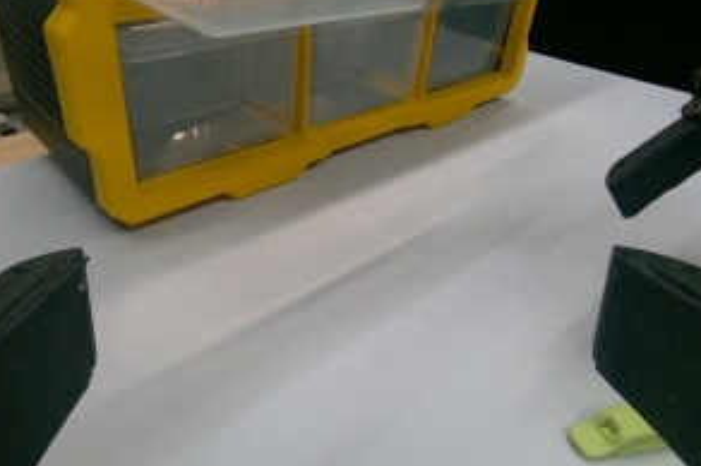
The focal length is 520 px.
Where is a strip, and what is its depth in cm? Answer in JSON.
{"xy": [615, 431], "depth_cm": 18.5}
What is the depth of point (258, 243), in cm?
28.3
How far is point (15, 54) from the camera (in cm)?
30.8
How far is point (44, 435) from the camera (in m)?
0.073
